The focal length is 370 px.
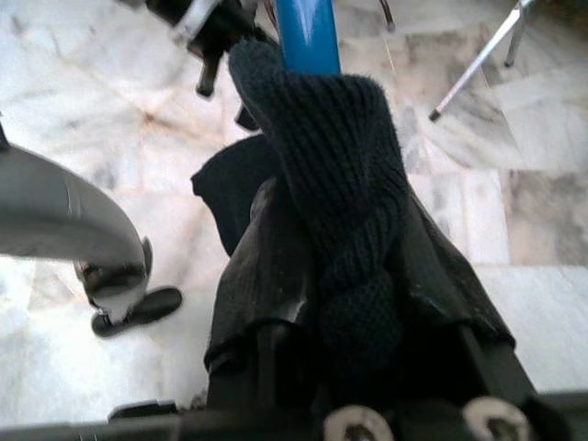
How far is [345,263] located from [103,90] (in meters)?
1.225

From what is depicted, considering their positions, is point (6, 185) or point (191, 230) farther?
point (191, 230)

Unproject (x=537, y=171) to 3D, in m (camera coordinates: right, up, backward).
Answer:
(0.715, 0.133, -1.087)

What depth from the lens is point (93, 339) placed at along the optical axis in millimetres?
786

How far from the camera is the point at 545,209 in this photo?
1.030 meters

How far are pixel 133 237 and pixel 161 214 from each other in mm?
491

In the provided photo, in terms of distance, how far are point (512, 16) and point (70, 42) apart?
129.0 centimetres

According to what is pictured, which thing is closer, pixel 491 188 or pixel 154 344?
pixel 154 344

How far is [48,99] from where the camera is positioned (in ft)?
3.434

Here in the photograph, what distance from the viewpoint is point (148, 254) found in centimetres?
52.0

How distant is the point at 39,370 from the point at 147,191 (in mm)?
449

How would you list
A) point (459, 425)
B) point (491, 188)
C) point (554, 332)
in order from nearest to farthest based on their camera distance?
point (459, 425), point (554, 332), point (491, 188)

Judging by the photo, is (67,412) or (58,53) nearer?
(67,412)

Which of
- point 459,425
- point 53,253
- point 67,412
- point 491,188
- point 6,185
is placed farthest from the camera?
point 491,188

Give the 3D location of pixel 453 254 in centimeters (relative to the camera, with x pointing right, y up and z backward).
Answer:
(2.9, -0.7, -6.7)

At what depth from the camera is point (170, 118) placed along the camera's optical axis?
1.062 metres

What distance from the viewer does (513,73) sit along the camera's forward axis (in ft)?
4.175

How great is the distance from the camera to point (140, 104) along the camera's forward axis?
1073 mm

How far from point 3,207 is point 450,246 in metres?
0.311

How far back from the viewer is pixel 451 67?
1263 mm

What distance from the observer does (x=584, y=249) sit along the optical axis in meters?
0.985

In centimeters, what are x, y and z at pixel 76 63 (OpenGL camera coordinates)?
(-65.5, 46.1, -111.6)

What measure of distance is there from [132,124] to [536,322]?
1162mm
